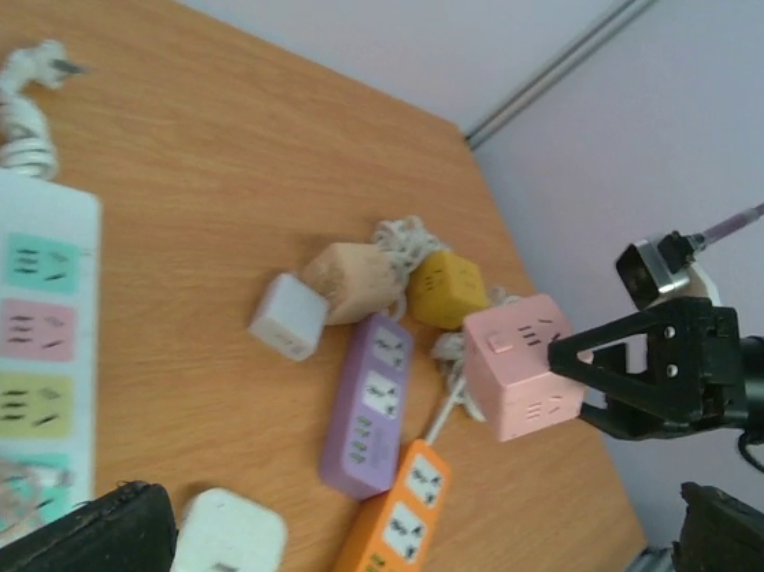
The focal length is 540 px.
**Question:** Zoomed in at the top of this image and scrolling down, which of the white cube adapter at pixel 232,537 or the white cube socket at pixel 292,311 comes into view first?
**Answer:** the white cube socket

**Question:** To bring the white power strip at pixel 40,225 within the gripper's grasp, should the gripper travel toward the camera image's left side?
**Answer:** yes

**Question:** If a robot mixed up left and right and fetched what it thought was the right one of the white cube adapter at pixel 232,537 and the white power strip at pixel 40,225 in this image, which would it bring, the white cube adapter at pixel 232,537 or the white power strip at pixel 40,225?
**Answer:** the white power strip

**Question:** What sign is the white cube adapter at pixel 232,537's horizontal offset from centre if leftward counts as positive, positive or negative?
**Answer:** positive

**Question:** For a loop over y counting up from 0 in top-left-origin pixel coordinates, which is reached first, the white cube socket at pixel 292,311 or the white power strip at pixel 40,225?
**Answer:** the white power strip

